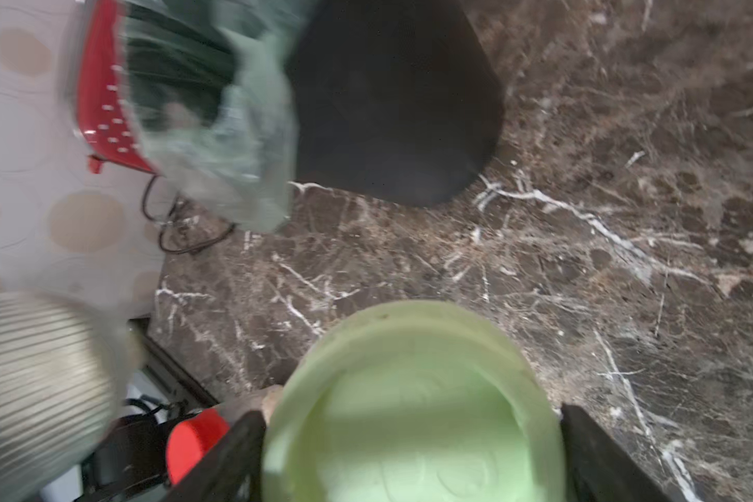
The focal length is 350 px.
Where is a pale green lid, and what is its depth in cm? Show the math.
Position in the image: (413, 446)
Edge pixels: (271, 421), (557, 421)
Span in pixels = 557 − 271 = 286 px
True span ≈ 7.3 cm
Distance from the camera = focal length × true span ÷ span in pixels = 350 × 7.3 ÷ 286 = 8.9 cm
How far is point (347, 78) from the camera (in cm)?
16.9
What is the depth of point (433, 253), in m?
0.38
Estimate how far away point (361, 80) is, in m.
0.18
